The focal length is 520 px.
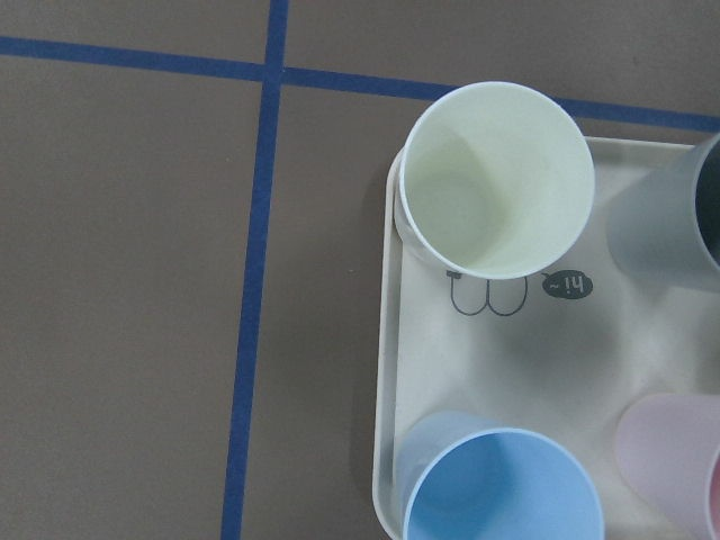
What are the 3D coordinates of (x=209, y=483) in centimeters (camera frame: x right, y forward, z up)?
(-7.7, 26.6, -10.7)

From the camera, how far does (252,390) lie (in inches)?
10.65

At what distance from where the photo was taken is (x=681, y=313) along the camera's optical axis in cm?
29.2

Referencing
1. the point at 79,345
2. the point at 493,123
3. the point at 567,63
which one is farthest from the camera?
the point at 567,63

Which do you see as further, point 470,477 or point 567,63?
point 567,63

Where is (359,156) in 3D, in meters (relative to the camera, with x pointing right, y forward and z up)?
(-0.001, 0.283, 0.063)

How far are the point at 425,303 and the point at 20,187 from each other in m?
0.22

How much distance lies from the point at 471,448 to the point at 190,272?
17.2 centimetres

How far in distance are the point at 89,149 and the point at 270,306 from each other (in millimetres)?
125

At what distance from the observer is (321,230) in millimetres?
279

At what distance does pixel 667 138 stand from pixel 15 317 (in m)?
0.37

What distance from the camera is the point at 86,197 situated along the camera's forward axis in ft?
0.89

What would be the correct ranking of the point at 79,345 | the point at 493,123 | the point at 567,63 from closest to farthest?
the point at 493,123 → the point at 79,345 → the point at 567,63

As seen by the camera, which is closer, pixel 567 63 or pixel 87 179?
pixel 87 179

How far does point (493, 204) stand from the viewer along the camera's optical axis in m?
0.28

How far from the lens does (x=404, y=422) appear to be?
0.902 ft

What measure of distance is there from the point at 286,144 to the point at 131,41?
0.322 ft

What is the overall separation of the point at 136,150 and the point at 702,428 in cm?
30.0

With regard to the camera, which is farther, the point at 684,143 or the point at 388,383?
the point at 684,143

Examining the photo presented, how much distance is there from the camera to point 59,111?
0.889ft

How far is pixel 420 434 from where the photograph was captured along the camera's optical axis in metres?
0.25

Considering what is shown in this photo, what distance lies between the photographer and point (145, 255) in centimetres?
27.0

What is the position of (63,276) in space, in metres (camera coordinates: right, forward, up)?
(-0.151, 0.266, -0.002)
